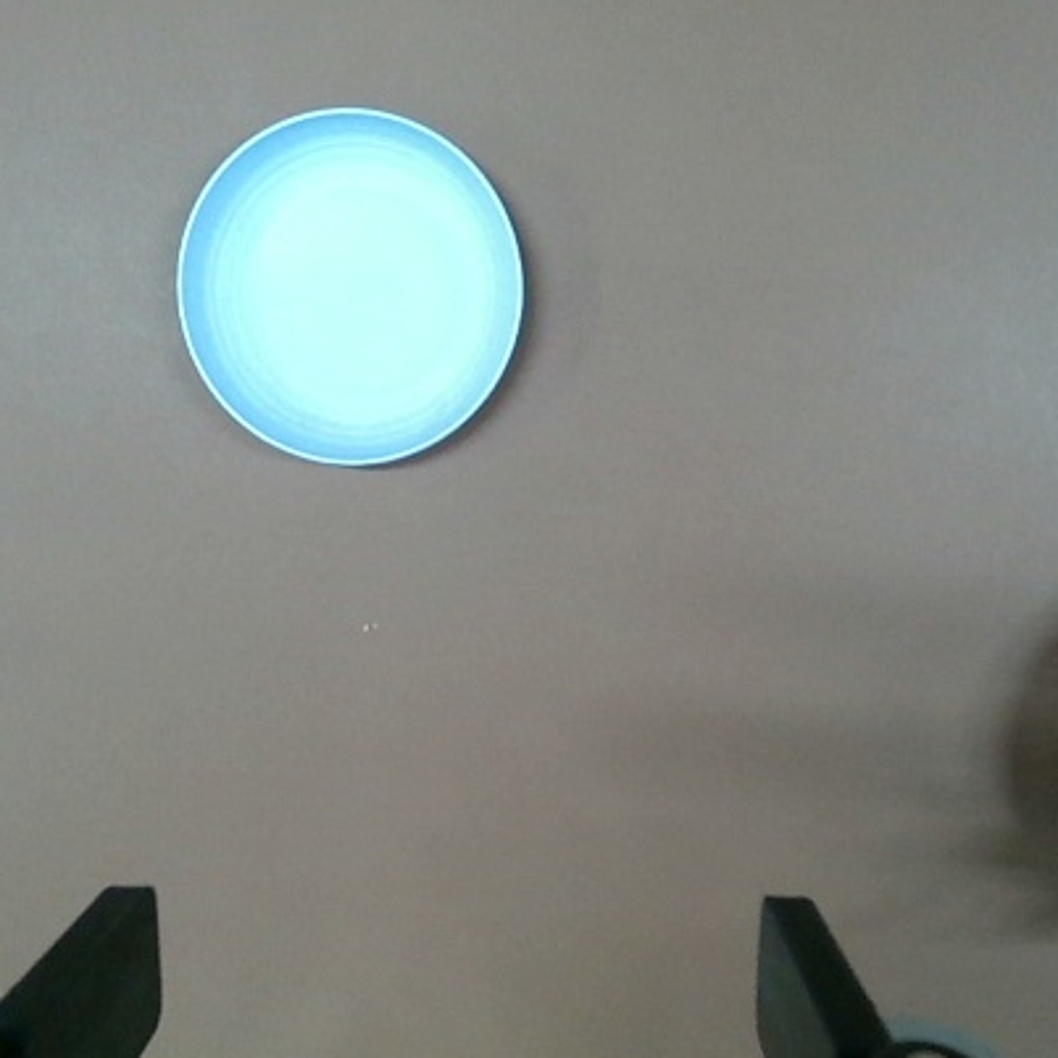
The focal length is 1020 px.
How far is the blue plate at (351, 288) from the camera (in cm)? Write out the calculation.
Real size ≈ 20.1 cm
Opposite edges: (351, 109), (351, 467)
Size in pixels = 467 - 109 = 358 px
Depth = focal length * real size / size in pixels = 1020 * 20.1 / 358 = 57.3 cm
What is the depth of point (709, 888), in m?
0.66
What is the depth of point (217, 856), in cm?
66.2
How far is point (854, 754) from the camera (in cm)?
63.8
